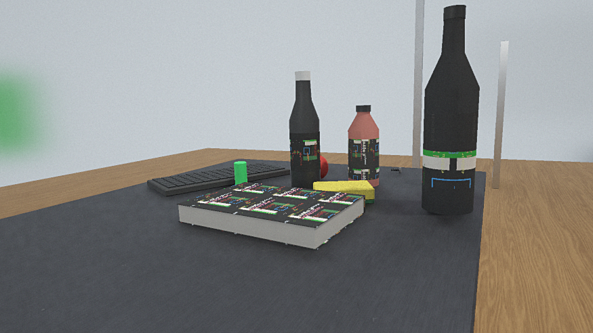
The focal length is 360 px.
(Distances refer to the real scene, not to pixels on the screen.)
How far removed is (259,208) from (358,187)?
0.194 m

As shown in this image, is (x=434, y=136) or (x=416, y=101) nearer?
(x=434, y=136)

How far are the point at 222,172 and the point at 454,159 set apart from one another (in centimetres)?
51.4

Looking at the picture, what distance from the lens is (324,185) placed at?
0.650 m

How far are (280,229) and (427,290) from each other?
0.189m

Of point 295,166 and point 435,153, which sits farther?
point 295,166

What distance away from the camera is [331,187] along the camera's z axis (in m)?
0.628

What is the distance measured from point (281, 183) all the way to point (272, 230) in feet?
1.084

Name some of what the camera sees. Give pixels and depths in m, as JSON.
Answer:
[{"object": "book", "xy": [275, 212], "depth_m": 0.489}, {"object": "keyboard", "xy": [213, 179], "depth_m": 0.782}, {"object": "cylinder", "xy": [240, 172], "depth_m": 0.707}, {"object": "bottle", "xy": [451, 124], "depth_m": 0.523}]

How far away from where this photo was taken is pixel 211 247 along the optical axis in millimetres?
453

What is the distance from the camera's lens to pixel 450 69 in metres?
0.521

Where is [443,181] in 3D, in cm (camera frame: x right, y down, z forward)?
(21.7, 2.3, 54.0)

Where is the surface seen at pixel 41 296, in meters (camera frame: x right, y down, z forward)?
(-0.244, 0.125, 0.347)

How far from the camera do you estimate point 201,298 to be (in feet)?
1.096

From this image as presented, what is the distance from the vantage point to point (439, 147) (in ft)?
1.759

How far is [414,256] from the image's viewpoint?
0.407 metres

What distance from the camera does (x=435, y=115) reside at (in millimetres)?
534

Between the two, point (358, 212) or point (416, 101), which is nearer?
point (358, 212)
